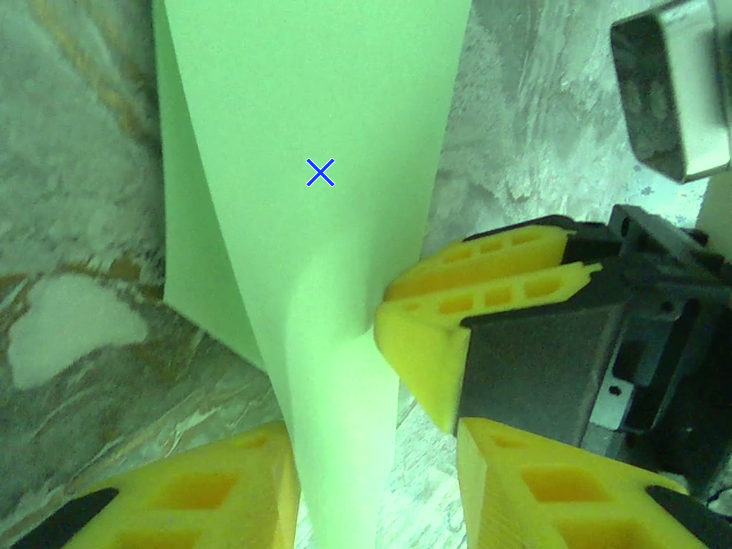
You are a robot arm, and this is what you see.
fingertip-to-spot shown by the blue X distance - 65mm.
